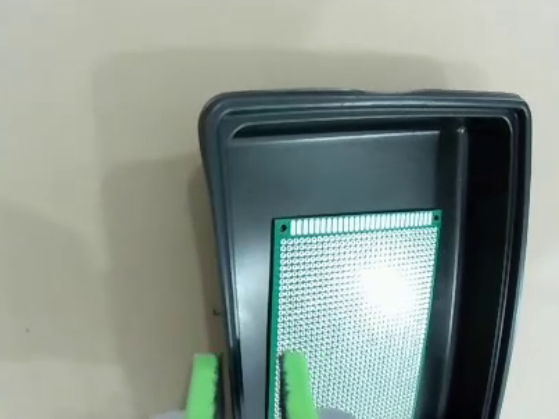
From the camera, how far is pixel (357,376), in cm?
approximately 20.4 cm

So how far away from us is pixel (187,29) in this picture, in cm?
approximately 15.4 cm

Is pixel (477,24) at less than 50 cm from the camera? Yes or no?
yes

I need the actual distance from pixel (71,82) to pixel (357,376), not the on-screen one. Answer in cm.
approximately 16.0 cm

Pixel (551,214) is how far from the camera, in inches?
approximately 10.0 in

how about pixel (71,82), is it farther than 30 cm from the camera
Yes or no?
no

